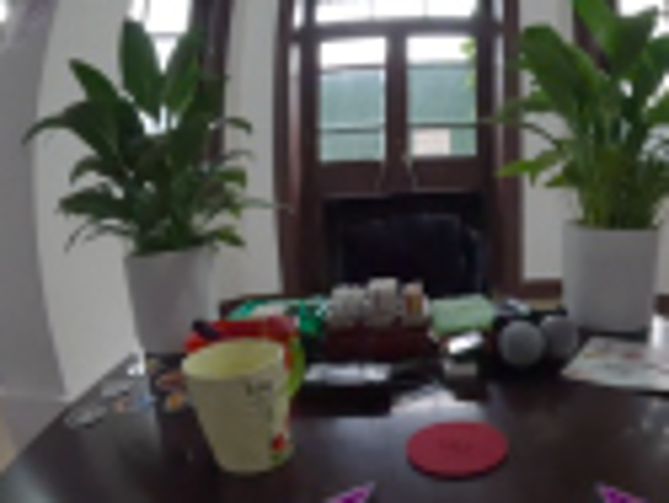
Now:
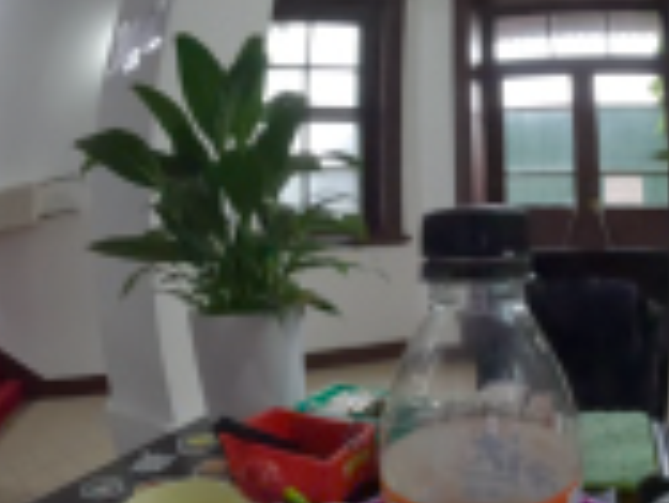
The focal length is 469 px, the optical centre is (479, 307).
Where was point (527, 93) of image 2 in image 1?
[343, 54]
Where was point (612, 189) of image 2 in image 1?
[420, 142]
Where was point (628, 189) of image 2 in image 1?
[436, 141]
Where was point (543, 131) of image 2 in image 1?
[356, 89]
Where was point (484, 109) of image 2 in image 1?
[302, 71]
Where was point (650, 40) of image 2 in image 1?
[467, 3]
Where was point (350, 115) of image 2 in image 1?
hidden
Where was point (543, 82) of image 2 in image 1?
[359, 44]
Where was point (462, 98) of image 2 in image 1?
[284, 61]
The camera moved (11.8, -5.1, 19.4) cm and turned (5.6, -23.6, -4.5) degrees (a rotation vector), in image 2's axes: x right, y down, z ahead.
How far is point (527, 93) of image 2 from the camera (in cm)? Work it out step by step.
Same point in image 1: (343, 54)
Lens distortion: too large to triangulate
Estimated depth ≈ 340.0 cm
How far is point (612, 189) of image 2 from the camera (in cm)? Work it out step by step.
Same point in image 1: (420, 142)
Lens distortion: too large to triangulate
Estimated depth ≈ 338.3 cm
